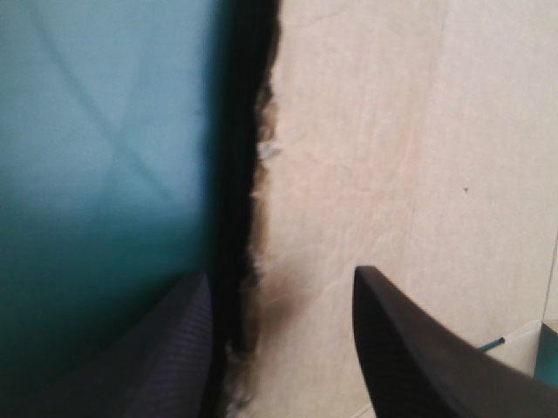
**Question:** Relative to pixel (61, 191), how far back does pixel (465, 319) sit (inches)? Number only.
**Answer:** 5.7

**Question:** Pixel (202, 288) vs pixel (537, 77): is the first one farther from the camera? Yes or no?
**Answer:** no

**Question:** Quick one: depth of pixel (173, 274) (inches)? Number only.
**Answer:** 4.6

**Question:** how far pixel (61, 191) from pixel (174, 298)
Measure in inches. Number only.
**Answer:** 1.4

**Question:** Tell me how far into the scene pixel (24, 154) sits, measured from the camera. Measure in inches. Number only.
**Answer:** 3.6

